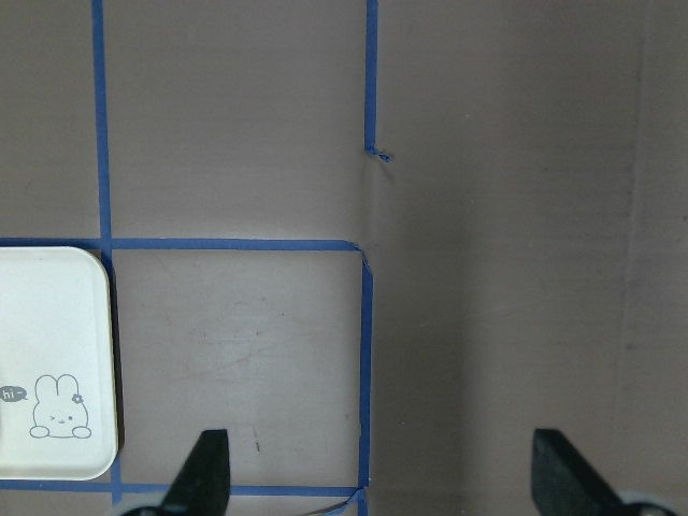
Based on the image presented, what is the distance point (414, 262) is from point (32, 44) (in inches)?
15.49

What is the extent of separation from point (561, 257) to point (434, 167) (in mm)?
144

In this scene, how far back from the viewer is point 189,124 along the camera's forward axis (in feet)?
1.469

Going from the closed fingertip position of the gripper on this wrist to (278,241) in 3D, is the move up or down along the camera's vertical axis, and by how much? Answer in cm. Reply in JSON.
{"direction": "up", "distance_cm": 7.5}

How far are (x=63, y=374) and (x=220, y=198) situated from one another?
22.7cm

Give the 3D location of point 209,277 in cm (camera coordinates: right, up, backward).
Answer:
(-12.8, -1.7, -46.3)

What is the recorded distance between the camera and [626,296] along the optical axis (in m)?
0.462

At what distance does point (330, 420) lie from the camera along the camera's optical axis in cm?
47.8

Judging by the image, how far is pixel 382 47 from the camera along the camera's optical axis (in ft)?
1.439

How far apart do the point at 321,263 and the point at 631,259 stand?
28.5cm

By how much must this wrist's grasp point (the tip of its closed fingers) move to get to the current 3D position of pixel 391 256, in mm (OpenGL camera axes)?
(29, 61, -299)

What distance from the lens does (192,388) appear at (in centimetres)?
47.5

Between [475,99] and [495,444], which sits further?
[495,444]

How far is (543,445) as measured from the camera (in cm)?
13.9

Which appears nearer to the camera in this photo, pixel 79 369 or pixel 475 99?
pixel 475 99

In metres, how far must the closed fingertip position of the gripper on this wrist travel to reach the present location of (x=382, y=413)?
0.329

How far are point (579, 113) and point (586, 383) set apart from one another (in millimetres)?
250

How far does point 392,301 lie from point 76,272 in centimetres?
29.4

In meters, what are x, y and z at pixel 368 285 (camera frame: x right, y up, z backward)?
(0.020, -0.024, -0.463)

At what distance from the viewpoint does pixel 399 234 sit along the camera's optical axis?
0.457 m

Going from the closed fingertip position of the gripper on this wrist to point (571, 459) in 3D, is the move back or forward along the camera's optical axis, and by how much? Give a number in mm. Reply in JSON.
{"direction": "back", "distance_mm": 34}

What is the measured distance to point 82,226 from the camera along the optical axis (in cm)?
45.9

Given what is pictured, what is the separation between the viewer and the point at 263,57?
0.440m

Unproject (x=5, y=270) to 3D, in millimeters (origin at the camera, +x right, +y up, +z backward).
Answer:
(-317, -10, -462)
